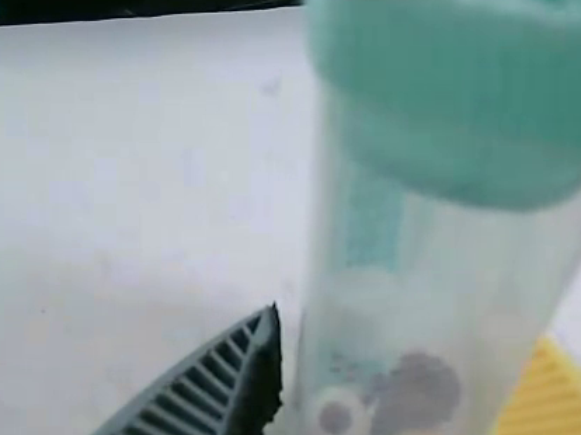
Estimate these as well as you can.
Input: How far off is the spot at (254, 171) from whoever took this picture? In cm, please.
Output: roughly 35.7 cm
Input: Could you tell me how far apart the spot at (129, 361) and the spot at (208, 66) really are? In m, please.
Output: roughly 0.225 m
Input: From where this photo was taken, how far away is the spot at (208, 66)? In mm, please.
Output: roughly 427 mm
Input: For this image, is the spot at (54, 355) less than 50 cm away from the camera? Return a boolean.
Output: true
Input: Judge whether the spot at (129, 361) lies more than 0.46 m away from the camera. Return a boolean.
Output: false
